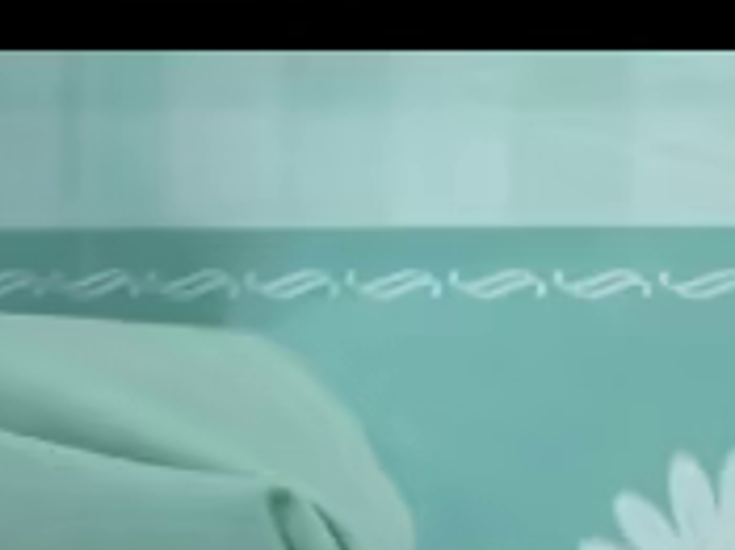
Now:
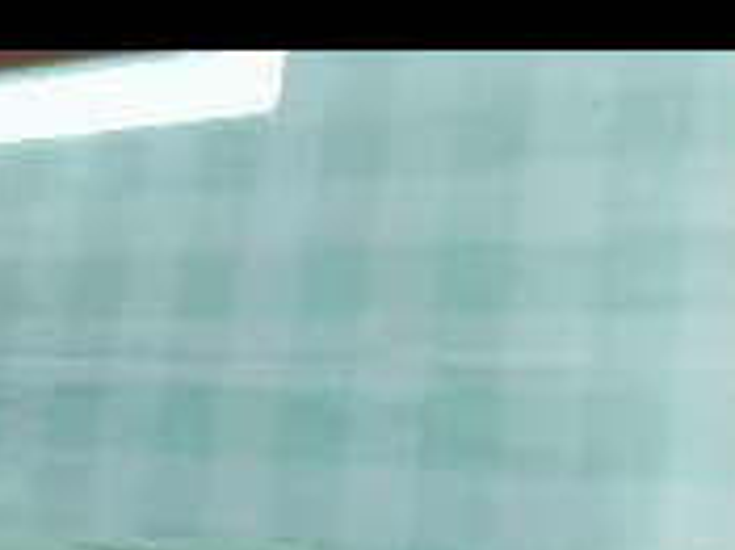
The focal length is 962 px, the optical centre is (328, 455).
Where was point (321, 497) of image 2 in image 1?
out of view
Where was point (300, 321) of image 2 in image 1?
out of view
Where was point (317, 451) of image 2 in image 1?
out of view
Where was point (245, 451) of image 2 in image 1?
out of view
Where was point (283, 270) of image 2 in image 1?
out of view
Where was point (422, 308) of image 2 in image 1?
out of view
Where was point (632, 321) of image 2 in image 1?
out of view
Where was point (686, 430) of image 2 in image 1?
out of view
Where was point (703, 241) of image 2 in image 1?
out of view
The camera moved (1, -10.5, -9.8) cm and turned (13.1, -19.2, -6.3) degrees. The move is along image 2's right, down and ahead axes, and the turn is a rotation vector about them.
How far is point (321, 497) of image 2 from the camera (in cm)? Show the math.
In image 1: out of view, so can't triangulate
Depth ≈ 49.3 cm
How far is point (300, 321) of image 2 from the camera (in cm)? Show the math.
In image 1: out of view, so can't triangulate
Depth ≈ 52.1 cm
